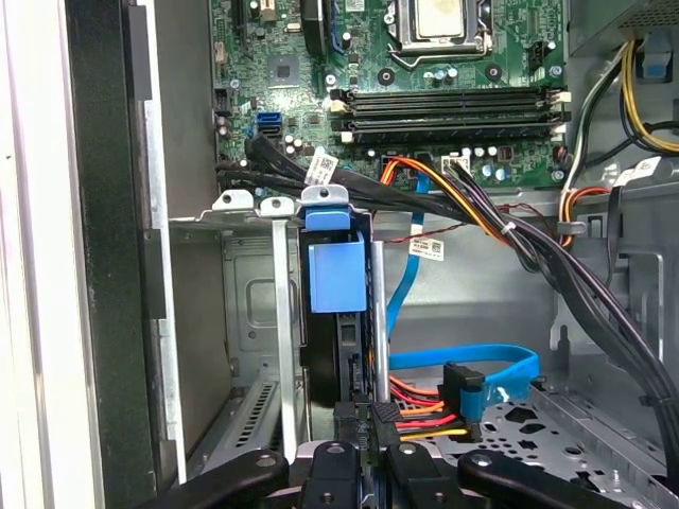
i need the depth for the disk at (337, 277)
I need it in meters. Its depth is about 0.159 m.
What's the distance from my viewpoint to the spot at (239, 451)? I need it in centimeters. 20.6 cm from the camera.
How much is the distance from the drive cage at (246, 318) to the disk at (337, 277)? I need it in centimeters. It's about 17.4 cm.
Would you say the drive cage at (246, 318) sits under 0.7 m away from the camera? yes
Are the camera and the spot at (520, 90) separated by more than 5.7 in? yes
